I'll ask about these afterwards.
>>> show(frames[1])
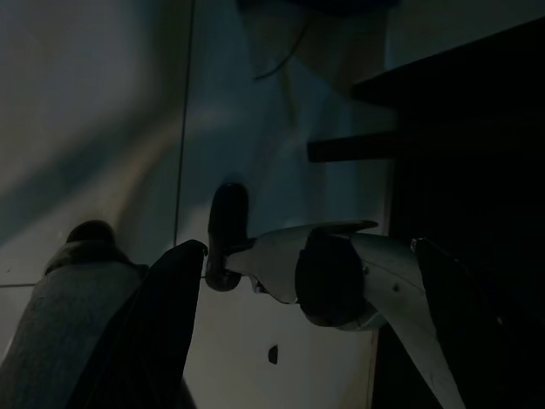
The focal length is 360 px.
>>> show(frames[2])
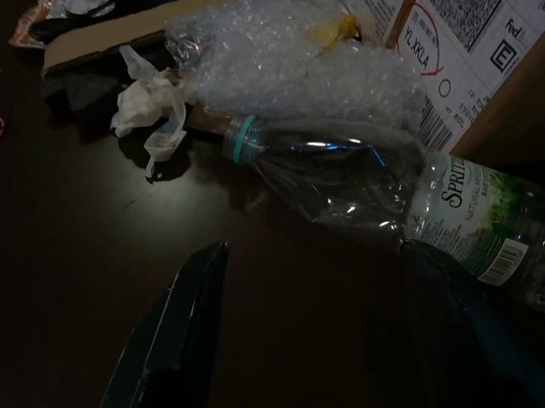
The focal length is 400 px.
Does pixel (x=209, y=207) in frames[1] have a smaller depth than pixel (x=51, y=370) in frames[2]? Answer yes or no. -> no
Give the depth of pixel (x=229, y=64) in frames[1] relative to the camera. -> 23.4 inches
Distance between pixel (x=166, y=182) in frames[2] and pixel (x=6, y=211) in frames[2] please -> 3.4 inches
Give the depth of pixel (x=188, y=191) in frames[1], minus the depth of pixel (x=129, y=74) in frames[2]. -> 13.3 inches
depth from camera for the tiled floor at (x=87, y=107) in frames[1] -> 19.9 inches
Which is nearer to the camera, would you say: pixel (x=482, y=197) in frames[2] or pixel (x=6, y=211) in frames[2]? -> pixel (x=482, y=197) in frames[2]
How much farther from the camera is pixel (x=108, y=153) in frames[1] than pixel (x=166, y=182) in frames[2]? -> 11.1 inches
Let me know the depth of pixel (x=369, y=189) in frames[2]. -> 8.6 inches
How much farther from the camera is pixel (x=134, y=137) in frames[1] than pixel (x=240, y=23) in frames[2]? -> 11.7 inches
